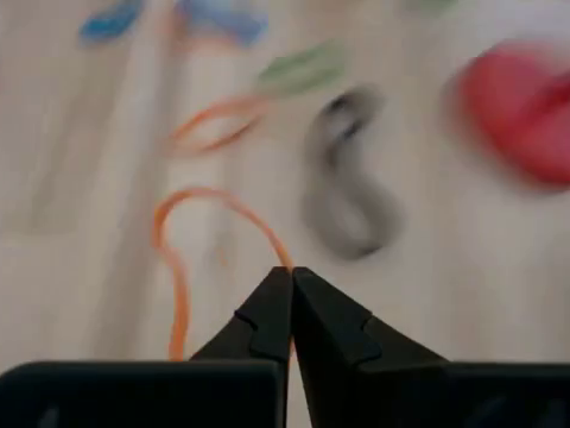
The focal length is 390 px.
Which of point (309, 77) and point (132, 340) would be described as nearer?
point (132, 340)

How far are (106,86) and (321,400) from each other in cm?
26.9

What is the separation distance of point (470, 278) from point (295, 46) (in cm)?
23.2

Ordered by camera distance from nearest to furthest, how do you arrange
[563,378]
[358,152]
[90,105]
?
[563,378], [90,105], [358,152]

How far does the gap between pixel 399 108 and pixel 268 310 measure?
29.9cm

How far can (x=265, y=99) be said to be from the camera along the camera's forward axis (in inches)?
11.91

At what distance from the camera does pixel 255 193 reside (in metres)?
0.266

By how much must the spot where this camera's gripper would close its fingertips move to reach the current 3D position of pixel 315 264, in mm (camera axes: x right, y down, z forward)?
(18, 14, 146)

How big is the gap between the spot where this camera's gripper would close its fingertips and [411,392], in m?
0.068

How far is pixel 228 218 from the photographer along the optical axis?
0.253m

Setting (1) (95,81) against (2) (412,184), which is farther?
(2) (412,184)

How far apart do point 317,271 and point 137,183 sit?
132 mm

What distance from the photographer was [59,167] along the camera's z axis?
0.235 meters

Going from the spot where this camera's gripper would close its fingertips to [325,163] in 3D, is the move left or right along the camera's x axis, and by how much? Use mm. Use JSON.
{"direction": "right", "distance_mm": 29}

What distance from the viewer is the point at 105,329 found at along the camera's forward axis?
0.205 m

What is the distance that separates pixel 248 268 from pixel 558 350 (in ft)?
0.728

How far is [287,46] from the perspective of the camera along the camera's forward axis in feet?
1.091

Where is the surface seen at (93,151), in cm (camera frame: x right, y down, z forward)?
(-12.8, -4.2, 24.5)

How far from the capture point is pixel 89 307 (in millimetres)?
207

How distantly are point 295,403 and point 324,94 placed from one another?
0.231 meters

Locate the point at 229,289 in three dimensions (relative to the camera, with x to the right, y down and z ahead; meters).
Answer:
(-0.034, 0.046, 0.234)

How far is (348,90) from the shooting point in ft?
1.081

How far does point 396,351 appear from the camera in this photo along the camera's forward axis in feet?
0.205

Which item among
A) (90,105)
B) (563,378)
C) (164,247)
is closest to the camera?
(563,378)

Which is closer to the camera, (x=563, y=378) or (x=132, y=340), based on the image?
(x=563, y=378)

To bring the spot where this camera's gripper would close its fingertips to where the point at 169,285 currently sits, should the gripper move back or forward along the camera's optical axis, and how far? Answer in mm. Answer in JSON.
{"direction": "forward", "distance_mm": 114}

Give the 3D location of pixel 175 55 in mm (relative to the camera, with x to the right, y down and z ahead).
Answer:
(-87, -125, 297)
